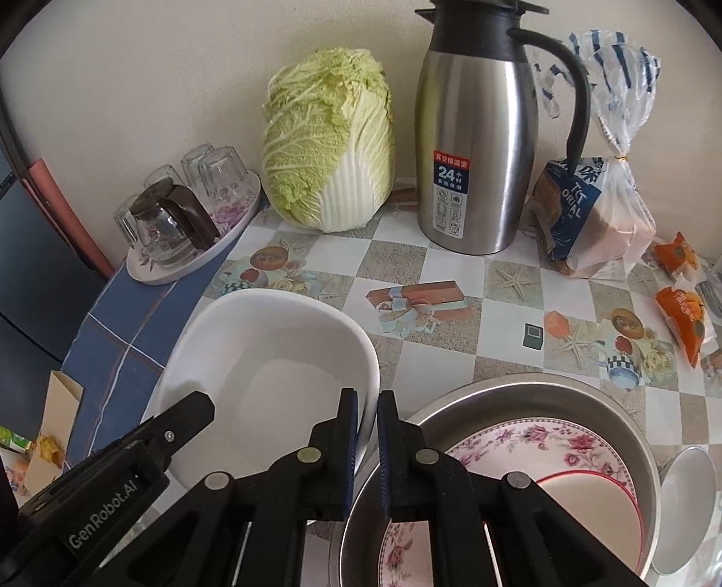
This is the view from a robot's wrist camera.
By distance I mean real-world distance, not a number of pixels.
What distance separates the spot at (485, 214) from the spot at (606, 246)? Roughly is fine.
approx. 13 centimeters
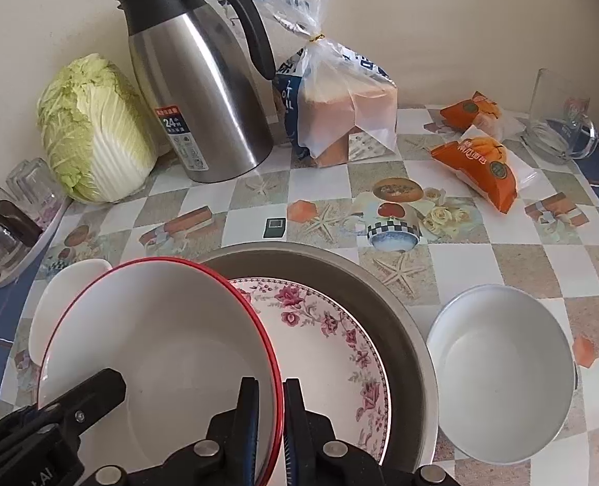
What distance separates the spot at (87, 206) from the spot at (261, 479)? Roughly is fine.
approx. 50 centimeters
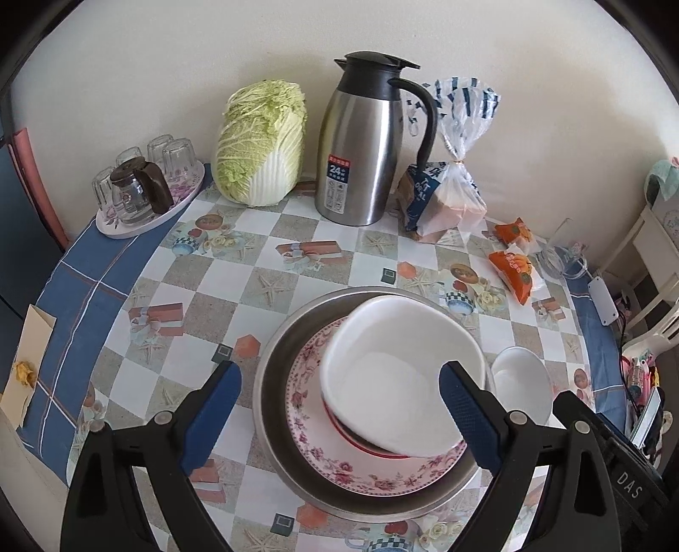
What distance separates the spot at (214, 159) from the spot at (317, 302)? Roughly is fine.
approx. 28 centimeters
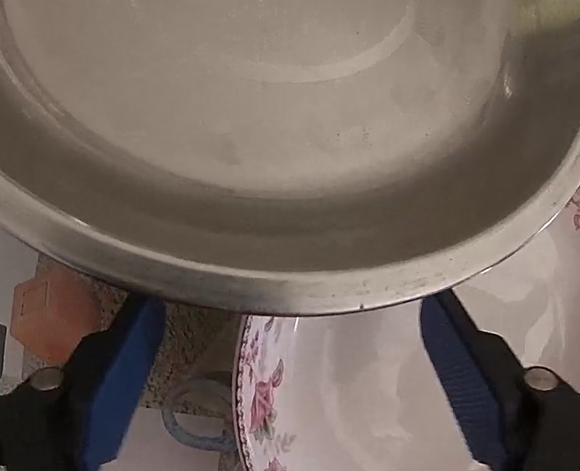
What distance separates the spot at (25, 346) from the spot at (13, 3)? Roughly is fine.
approx. 10 centimeters
